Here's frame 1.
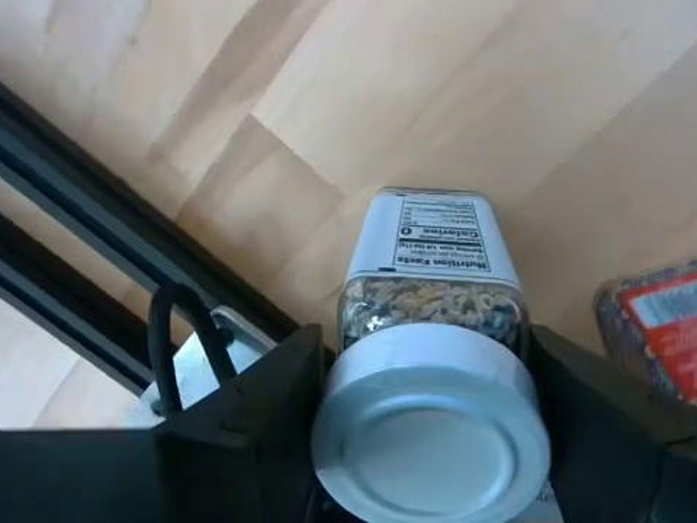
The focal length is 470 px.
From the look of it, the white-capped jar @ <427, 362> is 3.1 in from the camera.
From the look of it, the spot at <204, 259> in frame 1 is 7.8 in from the camera.
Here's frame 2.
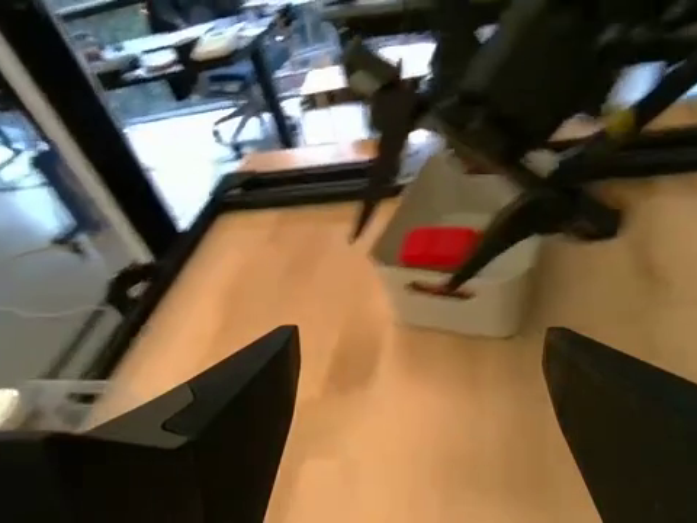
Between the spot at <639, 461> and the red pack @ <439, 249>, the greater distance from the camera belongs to the red pack @ <439, 249>.
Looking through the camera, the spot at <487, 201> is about 21.4 in away.
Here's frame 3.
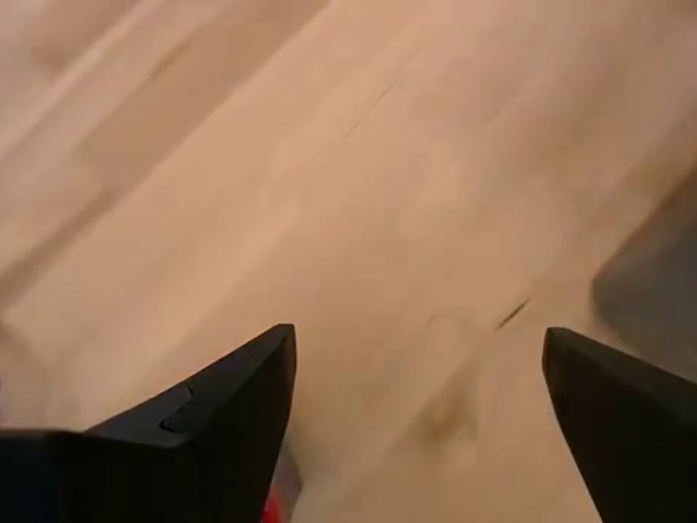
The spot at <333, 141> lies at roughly 12.7 in from the camera.
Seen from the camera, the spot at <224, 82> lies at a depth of 12.8 in.
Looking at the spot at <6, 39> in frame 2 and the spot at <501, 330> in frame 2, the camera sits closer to the spot at <501, 330> in frame 2.
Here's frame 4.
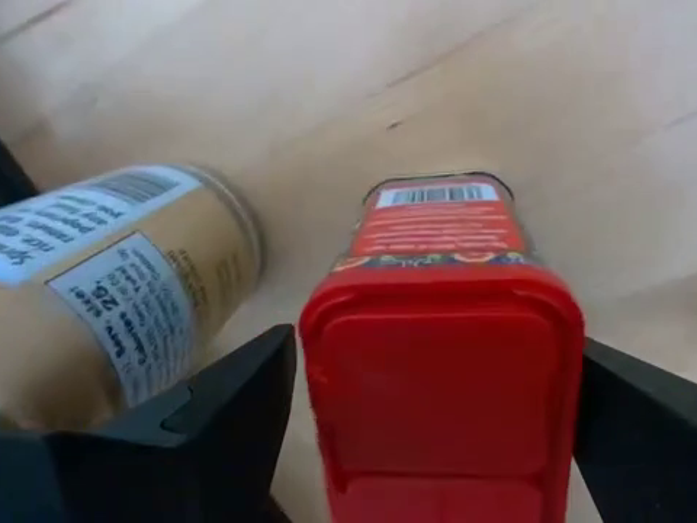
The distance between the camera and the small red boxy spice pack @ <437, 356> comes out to 3.0 in.
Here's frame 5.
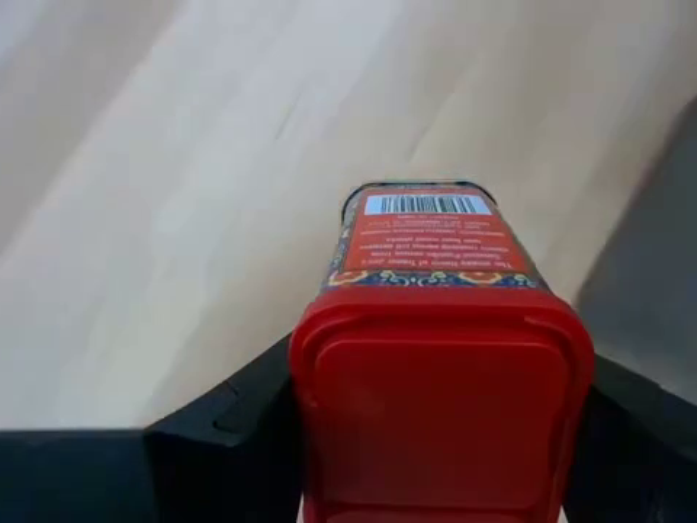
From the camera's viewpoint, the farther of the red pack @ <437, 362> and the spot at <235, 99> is the spot at <235, 99>.
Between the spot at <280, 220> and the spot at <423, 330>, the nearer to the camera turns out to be the spot at <423, 330>.
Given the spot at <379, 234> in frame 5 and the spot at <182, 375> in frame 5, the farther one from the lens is the spot at <182, 375> in frame 5.
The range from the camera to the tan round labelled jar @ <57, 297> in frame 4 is 3.5 in.
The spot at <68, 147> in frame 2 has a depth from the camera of 47.9 in.
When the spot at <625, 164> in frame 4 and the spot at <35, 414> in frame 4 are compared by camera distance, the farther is the spot at <625, 164> in frame 4.
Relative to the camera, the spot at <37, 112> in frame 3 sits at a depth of 12.7 in.
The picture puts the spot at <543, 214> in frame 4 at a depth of 5.9 in.
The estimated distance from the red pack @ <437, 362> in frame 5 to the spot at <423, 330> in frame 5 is 0.2 in.
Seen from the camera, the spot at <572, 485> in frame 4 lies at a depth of 7.6 in.
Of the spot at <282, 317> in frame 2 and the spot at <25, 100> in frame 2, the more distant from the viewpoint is the spot at <25, 100> in frame 2.
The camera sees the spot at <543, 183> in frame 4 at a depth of 5.8 in.
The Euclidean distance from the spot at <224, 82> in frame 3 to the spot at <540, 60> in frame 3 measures 8.8 in.
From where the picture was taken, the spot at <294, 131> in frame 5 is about 9.7 in away.
